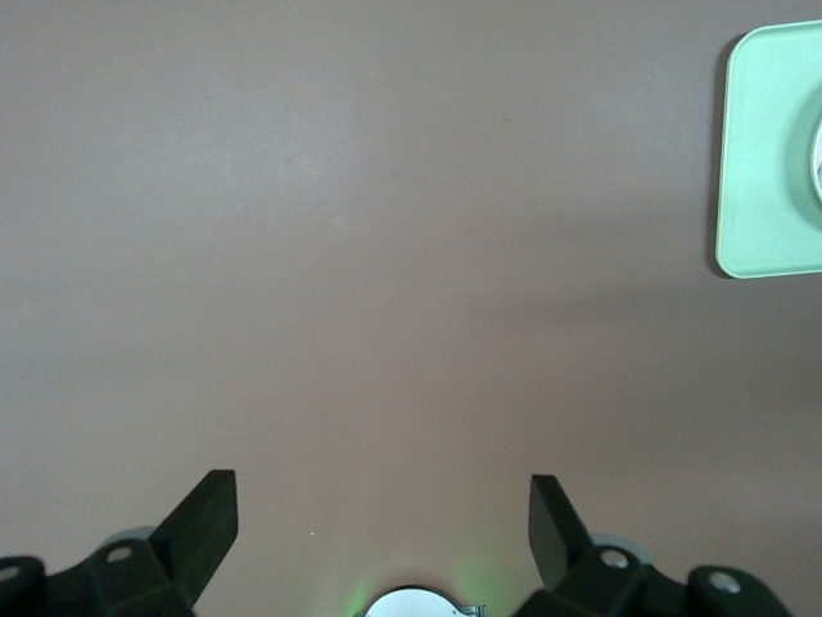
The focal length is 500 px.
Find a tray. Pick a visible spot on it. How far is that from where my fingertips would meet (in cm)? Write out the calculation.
Where the fingertips would meet: at (383, 502), depth ≈ 16.4 cm
Tray: at (768, 225), depth ≈ 56.7 cm
Forward = object depth − fingertip depth = 56.7 − 16.4 = 40.3 cm
Right of the fingertips ≈ 41.7 cm
Down from the fingertips ≈ -16.4 cm
Total distance = √(forward² + right² + down²) = √(40.3² + 41.7² + (-16.4)²) = 60.3 cm
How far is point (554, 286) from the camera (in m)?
0.595
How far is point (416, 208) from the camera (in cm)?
57.7
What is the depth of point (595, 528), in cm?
67.3
